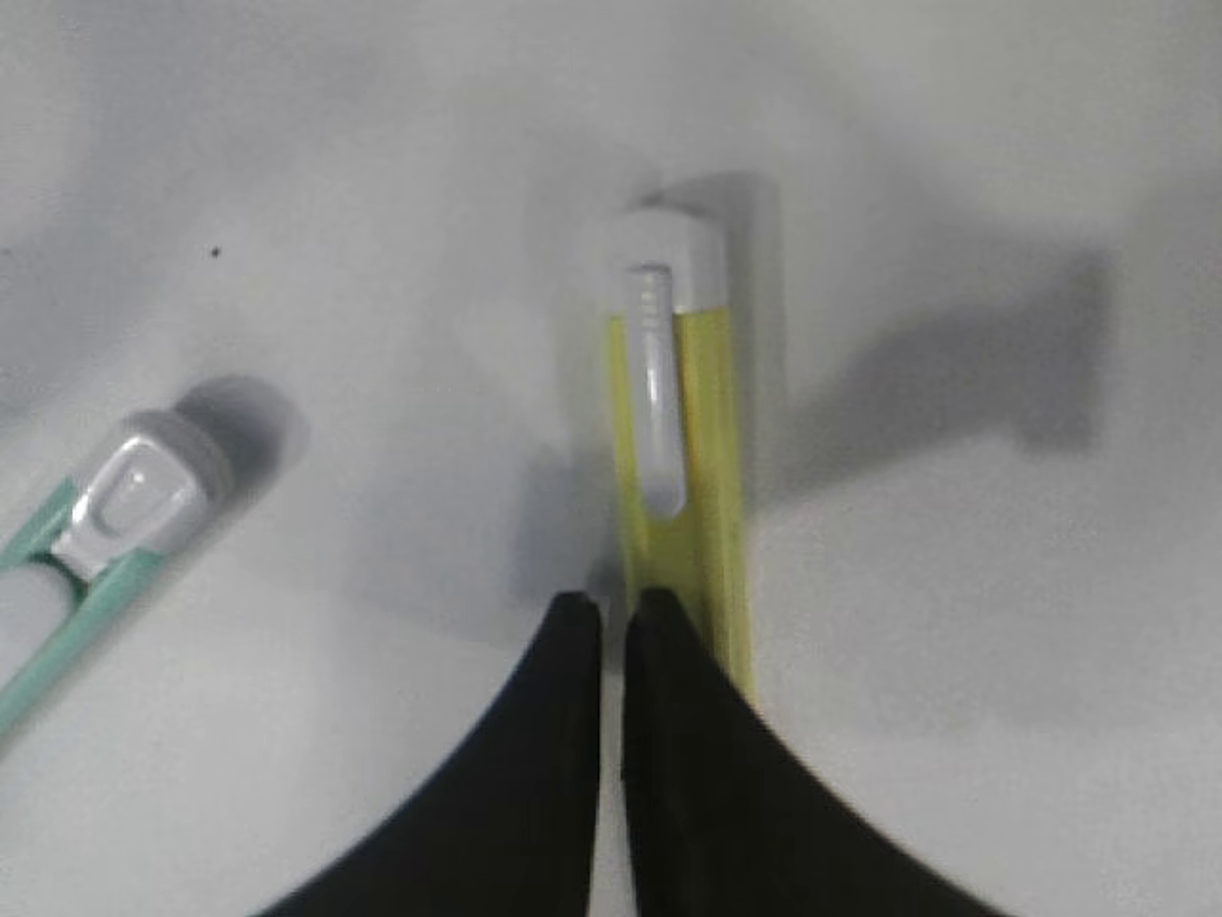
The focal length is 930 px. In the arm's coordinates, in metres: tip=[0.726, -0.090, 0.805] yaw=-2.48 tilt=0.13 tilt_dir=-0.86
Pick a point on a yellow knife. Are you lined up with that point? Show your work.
Yellow knife: pixel (682, 461)
Going straight down, the gripper lands at: (604, 590)
Error right in the picture ≈ 0.010 m
Error up in the picture ≈ 0.020 m
Picture right, in the arm's axes = (cos(yaw), sin(yaw)) = (cos(-2.48), sin(-2.48)) = (-0.789, -0.614)
Picture up, in the arm's axes = (-sin(yaw), cos(yaw)) = (0.614, -0.789)
Move = error right × picture right + error up × picture up = 0.010 × (-0.789, -0.614) + 0.020 × (0.614, -0.789) = (0.004, -0.022) m
Target = tip + move = (0.726, -0.090) + (0.004, -0.022) = (0.730, -0.112) m
Length of the move = √(0.004² + (-0.022)²) = 0.022 m
Lined up (within 0.02 m)? 0.022 ≥ 0.02, so no
